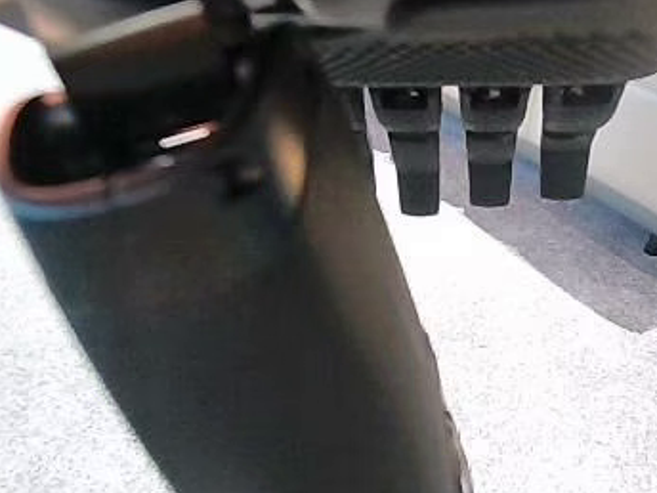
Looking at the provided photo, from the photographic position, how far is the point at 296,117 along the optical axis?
6.6 cm

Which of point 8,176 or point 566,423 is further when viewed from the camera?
point 566,423

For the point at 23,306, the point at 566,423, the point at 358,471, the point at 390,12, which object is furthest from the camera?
the point at 23,306

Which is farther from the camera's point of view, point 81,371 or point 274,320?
point 81,371

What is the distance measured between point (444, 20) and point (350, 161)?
2.2 cm

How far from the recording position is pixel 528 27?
0.059m

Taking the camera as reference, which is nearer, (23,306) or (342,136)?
(342,136)

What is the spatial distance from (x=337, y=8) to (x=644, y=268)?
0.788 metres

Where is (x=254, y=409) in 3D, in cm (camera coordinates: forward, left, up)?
(7.4, 0.9, -2.0)

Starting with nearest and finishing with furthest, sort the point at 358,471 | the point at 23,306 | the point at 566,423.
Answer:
the point at 358,471
the point at 566,423
the point at 23,306

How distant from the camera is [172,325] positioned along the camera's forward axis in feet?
0.222

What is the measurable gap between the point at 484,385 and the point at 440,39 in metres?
0.586

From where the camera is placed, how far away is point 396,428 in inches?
3.24

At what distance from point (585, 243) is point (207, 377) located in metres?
0.796

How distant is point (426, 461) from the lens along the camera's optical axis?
0.289ft

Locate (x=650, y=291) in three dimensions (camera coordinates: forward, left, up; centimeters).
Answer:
(68.5, -41.4, -5.9)

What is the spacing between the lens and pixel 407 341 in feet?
0.269

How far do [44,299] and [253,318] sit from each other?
77.6cm

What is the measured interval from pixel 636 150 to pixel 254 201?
0.762 meters

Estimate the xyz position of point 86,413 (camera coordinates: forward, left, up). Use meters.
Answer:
(0.629, 0.233, -0.166)

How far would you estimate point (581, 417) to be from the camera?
557mm

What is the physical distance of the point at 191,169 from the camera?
0.061 meters

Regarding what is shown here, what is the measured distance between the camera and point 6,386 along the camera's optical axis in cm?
66.7
